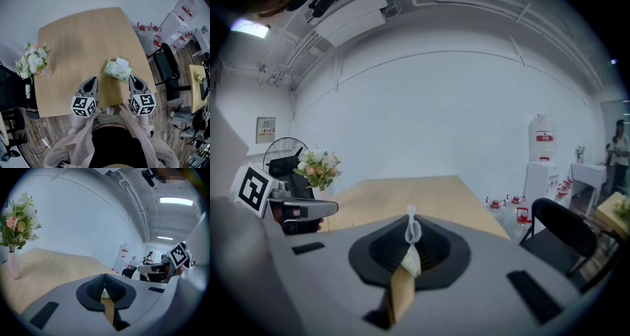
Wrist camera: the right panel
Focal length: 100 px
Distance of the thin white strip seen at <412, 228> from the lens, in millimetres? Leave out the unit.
98
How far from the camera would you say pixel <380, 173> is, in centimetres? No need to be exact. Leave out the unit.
104
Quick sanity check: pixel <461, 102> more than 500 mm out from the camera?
yes
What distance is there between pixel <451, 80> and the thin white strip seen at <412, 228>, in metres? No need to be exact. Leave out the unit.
1.18
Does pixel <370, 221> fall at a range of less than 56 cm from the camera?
yes
